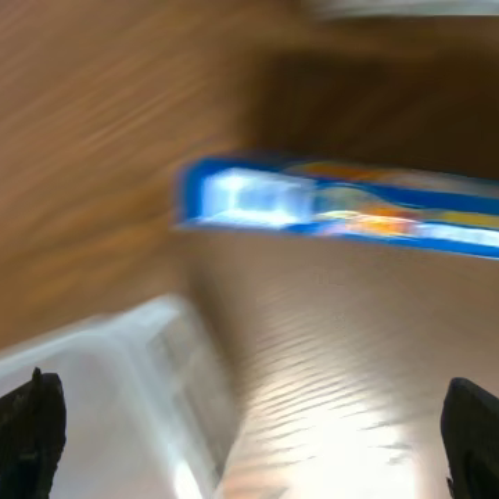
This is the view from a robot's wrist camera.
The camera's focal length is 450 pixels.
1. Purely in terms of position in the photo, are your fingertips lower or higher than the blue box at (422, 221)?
Lower.
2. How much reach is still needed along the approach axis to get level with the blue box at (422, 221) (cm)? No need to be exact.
8 centimeters.
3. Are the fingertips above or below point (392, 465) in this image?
Above.
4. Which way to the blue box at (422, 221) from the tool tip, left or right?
Right.
